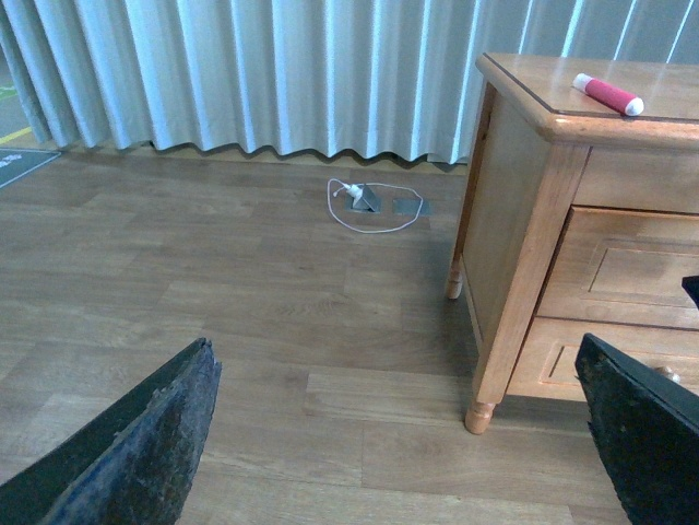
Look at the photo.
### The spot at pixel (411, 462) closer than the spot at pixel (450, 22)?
Yes.

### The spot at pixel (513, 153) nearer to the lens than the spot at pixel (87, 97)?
Yes.

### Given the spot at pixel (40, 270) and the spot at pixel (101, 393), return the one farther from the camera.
spot at pixel (40, 270)

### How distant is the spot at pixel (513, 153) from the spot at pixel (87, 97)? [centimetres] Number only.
173.1

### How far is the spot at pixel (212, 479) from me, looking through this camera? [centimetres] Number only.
63.5

